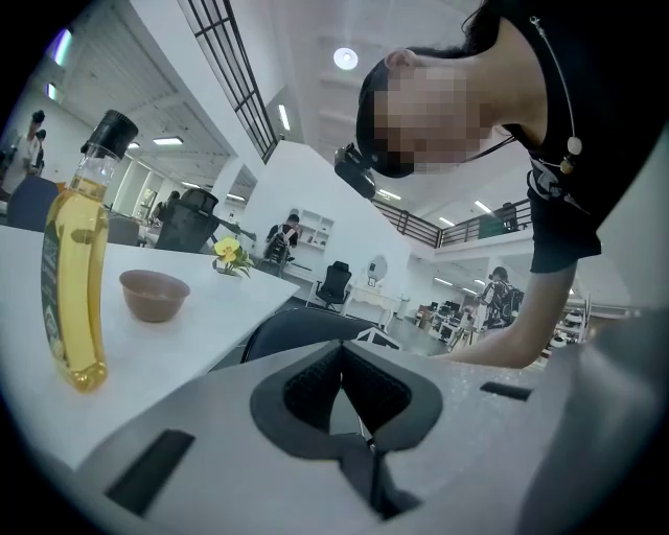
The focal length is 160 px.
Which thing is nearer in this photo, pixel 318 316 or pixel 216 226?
pixel 318 316

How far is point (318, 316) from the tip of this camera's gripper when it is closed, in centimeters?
28.2

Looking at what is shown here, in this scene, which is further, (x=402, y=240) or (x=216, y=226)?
(x=402, y=240)

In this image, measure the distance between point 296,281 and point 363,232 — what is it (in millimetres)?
1706

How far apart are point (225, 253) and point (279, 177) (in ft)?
11.517

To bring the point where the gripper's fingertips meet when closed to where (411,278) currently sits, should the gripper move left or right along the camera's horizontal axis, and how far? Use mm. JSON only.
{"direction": "right", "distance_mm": 2941}

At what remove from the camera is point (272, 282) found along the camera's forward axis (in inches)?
29.23

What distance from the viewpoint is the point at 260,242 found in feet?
9.781

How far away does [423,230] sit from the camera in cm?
496.6

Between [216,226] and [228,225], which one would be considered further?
[228,225]

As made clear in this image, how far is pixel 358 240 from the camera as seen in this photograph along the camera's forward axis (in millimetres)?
3196

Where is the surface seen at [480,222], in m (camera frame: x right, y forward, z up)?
(3.860, 3.287, 1.135)

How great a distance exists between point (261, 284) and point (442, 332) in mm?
5500

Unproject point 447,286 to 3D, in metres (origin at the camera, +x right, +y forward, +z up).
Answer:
(5.429, 6.725, -1.116)

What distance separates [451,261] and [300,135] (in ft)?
20.604

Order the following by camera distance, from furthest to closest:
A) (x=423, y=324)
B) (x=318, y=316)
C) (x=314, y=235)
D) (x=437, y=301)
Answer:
(x=437, y=301) → (x=423, y=324) → (x=314, y=235) → (x=318, y=316)

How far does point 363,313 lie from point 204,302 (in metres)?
3.152

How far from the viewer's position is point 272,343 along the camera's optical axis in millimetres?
304

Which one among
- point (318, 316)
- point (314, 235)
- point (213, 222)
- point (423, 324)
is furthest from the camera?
point (423, 324)

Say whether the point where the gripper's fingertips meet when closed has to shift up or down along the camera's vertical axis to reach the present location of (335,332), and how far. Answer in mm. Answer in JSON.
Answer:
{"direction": "down", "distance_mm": 120}

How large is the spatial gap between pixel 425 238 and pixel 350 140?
14.906 ft

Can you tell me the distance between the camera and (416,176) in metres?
5.428

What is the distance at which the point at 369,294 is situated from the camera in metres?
2.836

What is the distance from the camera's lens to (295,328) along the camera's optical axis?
0.339 meters

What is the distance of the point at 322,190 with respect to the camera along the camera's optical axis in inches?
123.70

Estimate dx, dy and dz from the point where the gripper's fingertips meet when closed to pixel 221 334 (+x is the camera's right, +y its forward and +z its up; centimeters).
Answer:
(-18.8, 9.1, -5.7)

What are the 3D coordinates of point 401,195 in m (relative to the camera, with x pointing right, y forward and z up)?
(3.182, 7.026, 3.344)
